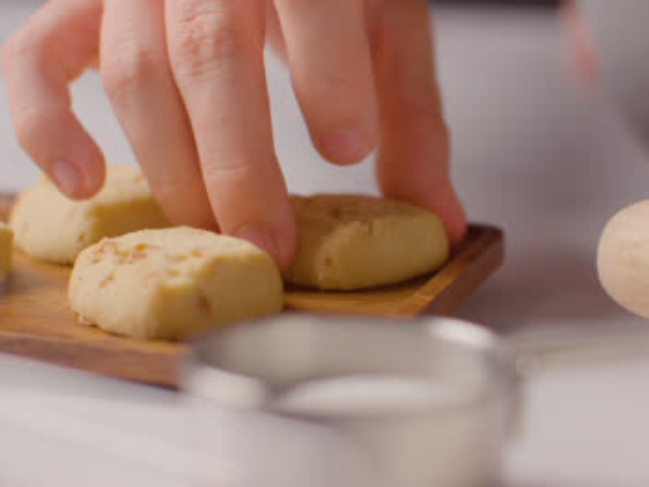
Input: Estimate the camera's range to the raw cookie dough piece at (172, 283). Tell me briefly.
Output: 14.3 in or so.
Input: Along whichever side is longest, how long is the raw cookie dough piece at (172, 283)? Tell me briefly.
Output: About 2.0 in.
